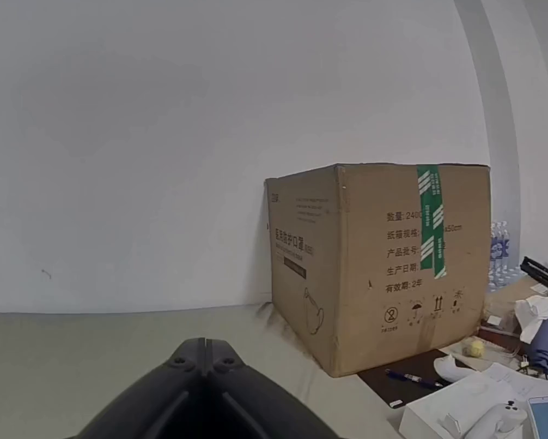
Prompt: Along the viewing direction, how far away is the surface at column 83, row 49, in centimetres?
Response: 97.8 centimetres

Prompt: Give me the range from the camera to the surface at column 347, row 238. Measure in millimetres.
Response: 663 millimetres

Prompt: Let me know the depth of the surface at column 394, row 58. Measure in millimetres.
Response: 1379 millimetres

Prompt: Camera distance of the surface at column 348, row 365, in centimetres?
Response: 69.3 centimetres

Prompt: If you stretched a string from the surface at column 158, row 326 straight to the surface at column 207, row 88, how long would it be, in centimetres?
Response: 92.0 centimetres

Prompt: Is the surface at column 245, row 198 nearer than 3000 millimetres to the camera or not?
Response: Yep

